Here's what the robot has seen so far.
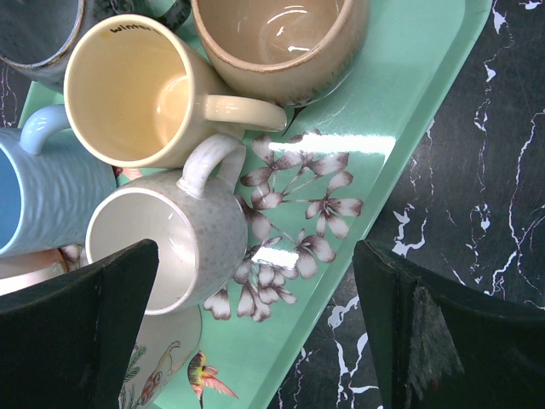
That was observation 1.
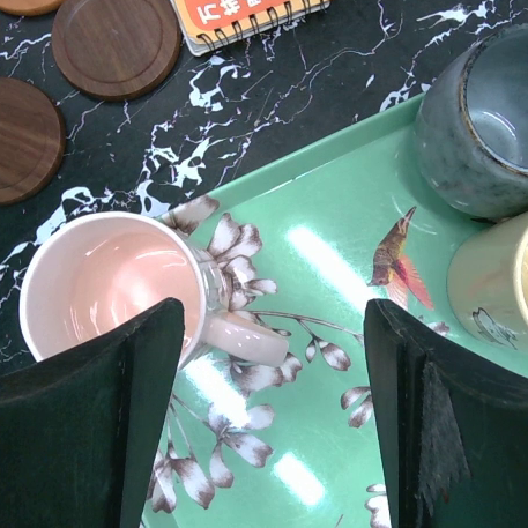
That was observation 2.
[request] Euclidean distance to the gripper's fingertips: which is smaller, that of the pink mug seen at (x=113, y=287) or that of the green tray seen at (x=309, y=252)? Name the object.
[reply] the green tray
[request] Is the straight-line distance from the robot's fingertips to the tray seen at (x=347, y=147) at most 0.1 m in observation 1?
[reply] nope
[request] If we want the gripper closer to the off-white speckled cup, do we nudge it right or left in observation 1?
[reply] left
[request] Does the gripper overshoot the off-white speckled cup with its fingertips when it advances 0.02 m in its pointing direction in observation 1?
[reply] nope
